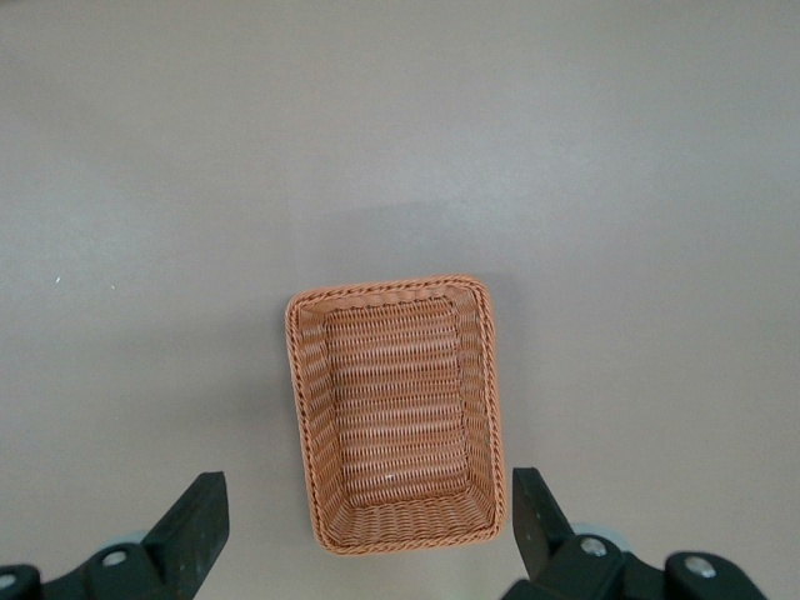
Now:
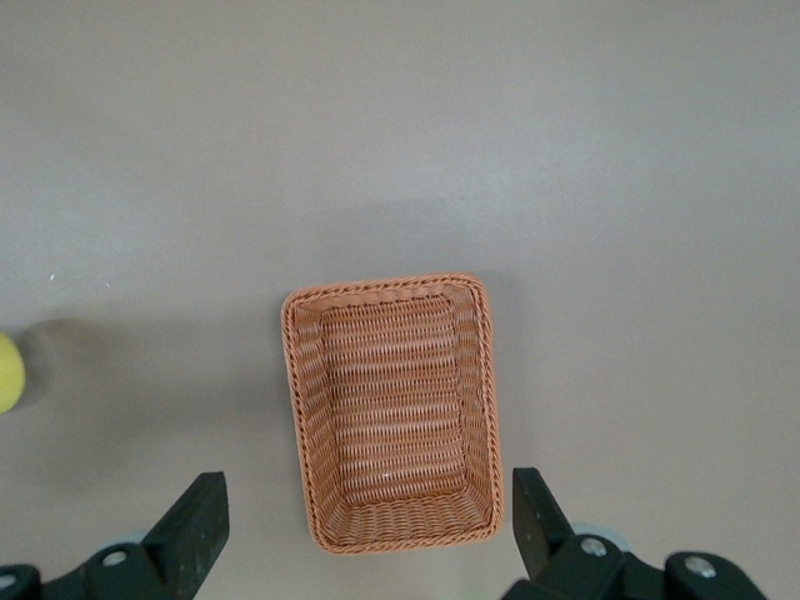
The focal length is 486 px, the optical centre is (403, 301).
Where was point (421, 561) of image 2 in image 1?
[424, 563]
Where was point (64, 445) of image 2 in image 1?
[69, 447]
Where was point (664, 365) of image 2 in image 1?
[665, 366]
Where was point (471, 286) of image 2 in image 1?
[474, 288]
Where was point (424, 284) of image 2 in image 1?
[426, 286]
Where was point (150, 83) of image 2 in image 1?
[156, 88]
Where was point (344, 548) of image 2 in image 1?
[347, 549]
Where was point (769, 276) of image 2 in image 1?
[769, 278]
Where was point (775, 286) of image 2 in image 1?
[775, 288]
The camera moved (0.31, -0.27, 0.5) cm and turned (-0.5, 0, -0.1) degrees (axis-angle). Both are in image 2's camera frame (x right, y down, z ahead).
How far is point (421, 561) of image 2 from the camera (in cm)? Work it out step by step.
In image 1: (424, 563)
Lens distortion: small
With the camera's turn undone = (424, 563) rotated by (0.5, 0, 0.1) degrees = (423, 558)
Parallax in y = 558 - 561 = -3 px, too small to triangulate
Estimated depth ≈ 66.4 cm
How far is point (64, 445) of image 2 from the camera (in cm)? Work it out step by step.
In image 1: (69, 447)
Lens distortion: small
With the camera's turn undone = (69, 447) rotated by (0.5, 0, 0.1) degrees = (70, 442)
Parallax in x = 70 - 64 = 6 px, too small to triangulate
Estimated depth ≈ 64.3 cm
